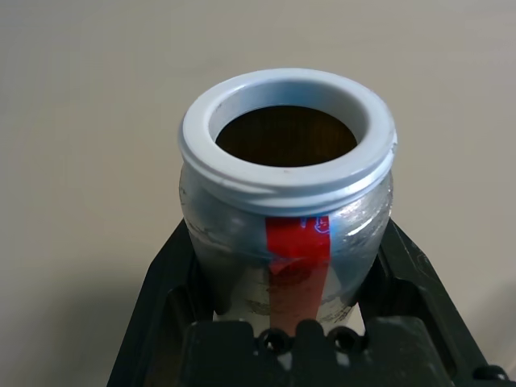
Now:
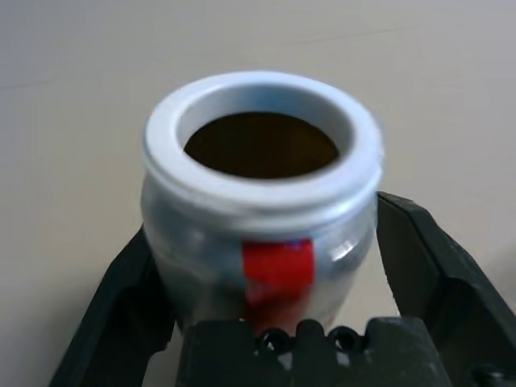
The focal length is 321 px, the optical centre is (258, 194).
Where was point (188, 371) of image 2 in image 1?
on the gripper
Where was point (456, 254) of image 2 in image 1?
on the gripper
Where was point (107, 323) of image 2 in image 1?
on the gripper
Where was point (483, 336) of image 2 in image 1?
on the gripper
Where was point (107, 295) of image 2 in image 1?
on the gripper
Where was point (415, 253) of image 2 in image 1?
on the gripper
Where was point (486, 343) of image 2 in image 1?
on the gripper
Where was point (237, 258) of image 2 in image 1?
moved
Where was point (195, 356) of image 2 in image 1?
on the gripper
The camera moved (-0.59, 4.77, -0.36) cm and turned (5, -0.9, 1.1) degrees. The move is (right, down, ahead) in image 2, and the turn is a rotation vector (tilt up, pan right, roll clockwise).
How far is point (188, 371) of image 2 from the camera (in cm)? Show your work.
In image 1: it moves with the camera, so can't triangulate
Depth ≈ 5.7 cm
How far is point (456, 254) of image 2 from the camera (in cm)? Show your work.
In image 1: it moves with the camera, so can't triangulate
Depth ≈ 8.3 cm
